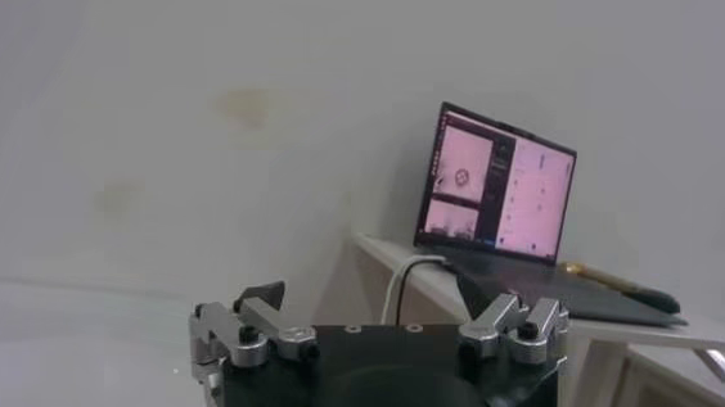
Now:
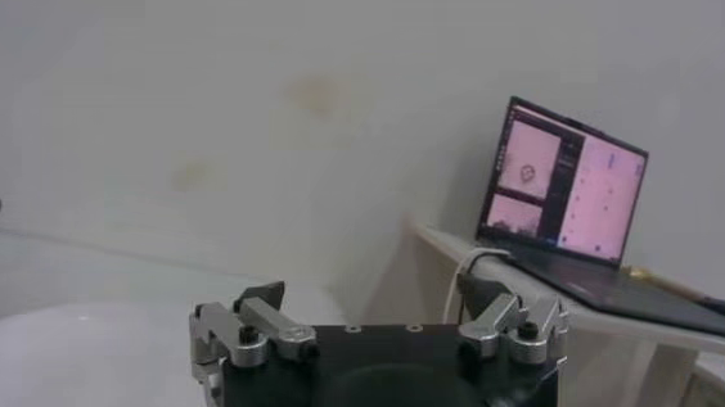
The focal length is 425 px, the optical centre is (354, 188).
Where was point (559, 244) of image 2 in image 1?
[497, 245]
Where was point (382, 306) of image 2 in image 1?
[325, 319]
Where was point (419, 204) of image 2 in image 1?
[358, 213]
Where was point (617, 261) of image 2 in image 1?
[553, 258]
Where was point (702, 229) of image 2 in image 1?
[630, 222]
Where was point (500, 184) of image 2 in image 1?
[436, 189]
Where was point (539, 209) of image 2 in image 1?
[475, 212]
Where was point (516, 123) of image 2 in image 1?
[448, 129]
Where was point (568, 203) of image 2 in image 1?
[504, 205]
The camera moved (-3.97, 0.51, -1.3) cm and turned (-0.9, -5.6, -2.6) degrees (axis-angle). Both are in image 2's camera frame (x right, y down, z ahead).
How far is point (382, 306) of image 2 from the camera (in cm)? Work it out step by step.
In image 1: (325, 319)
Lens distortion: small
Corrected for the turn = (325, 319) rotated by (0.9, 5.6, 2.6) degrees = (361, 311)
Disparity in x = 361 - 382 = -21 px
Pixels from centre = 361 - 354 = 7 px
Depth = (focal length · move right - pixels from centre · move ahead) / disparity = (425 · (-3.97) - 7 · (-1.3)) / (-21) = (-1687.25 - (-9.1)) / (-21) = -1678.15 / (-21) = 79.9 cm
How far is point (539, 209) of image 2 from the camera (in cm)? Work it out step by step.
In image 1: (475, 212)
Lens distortion: small
Corrected for the turn = (475, 212) rotated by (0.9, 5.6, 2.6) degrees = (520, 213)
Disparity in x = 520 - 539 = -19 px
Pixels from centre = 520 - 354 = 166 px
Depth = (focal length · move right - pixels from centre · move ahead) / disparity = (425 · (-3.97) - 166 · (-1.3)) / (-19) = (-1687.25 - (-215.8)) / (-19) = -1471.45 / (-19) = 77.4 cm
